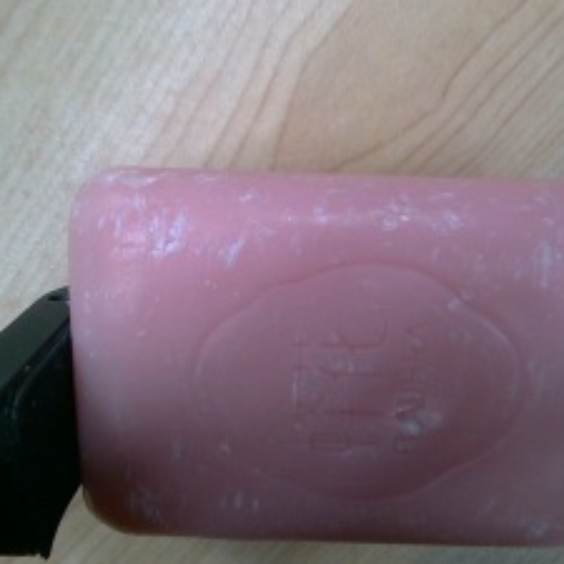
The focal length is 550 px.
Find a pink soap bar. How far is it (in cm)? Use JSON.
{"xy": [359, 337], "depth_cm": 6.8}
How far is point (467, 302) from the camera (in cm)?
6.7
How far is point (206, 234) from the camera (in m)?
0.066
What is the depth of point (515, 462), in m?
0.072
